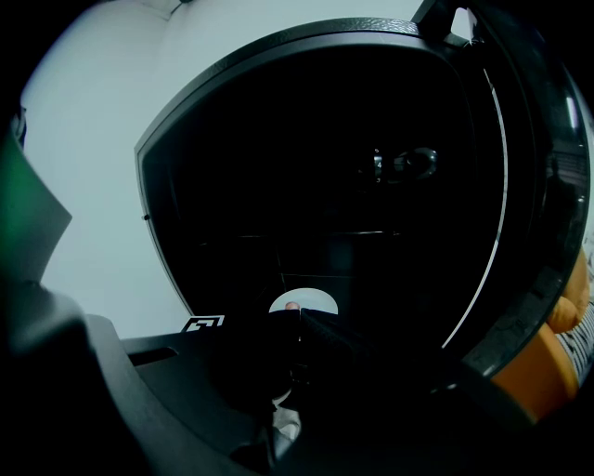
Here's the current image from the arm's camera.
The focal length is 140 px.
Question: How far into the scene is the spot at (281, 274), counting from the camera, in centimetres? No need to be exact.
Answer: 50 centimetres.

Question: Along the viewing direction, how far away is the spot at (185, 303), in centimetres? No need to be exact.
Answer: 19 centimetres.

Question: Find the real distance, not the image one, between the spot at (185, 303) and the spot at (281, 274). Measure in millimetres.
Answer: 337 millimetres.

